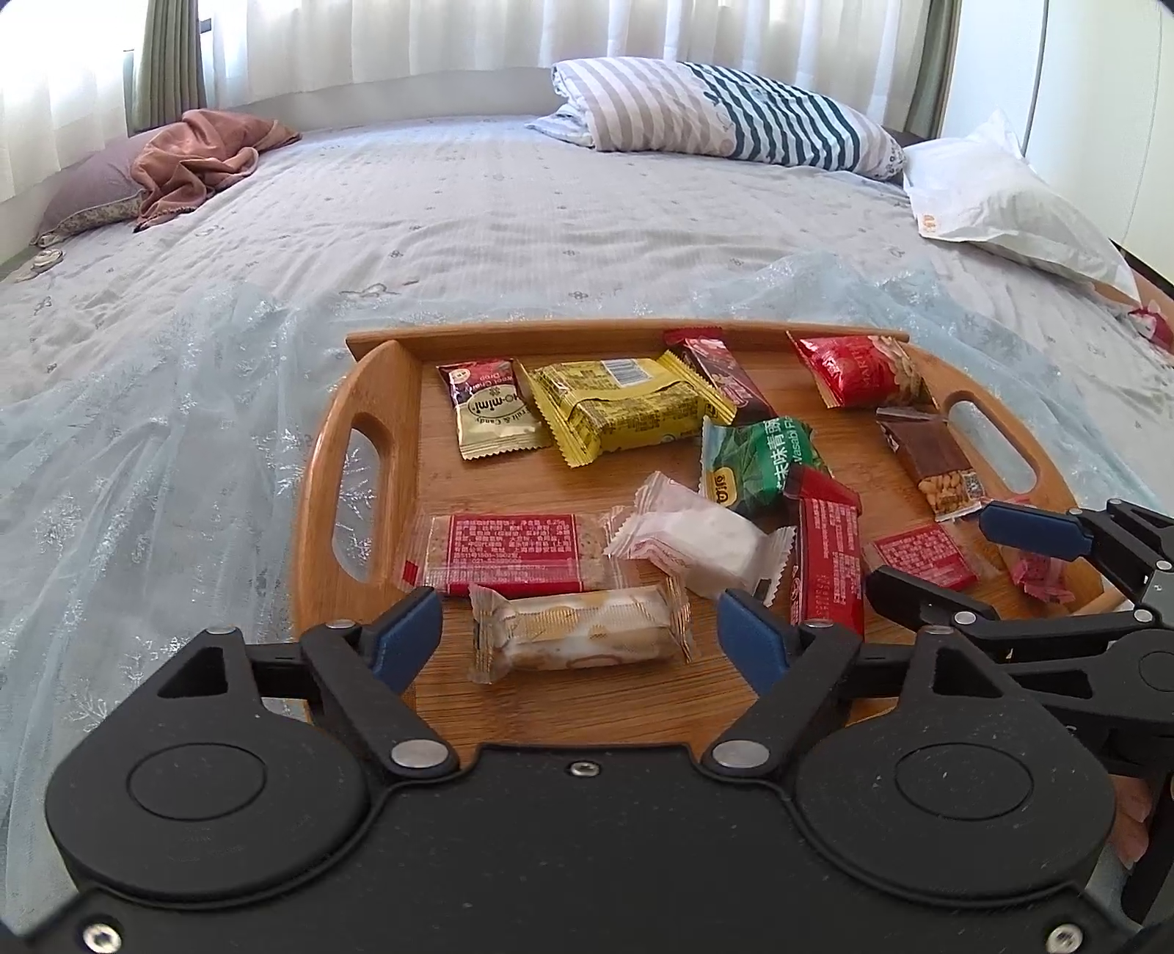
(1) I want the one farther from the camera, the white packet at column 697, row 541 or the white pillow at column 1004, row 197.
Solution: The white pillow
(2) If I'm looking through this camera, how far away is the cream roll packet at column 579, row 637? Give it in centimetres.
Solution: ~16.2 cm
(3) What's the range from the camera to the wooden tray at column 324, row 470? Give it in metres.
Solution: ~0.180 m
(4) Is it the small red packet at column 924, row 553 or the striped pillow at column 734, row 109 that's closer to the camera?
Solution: The small red packet
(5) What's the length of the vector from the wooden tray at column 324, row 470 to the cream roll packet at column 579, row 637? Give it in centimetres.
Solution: ~10.6 cm
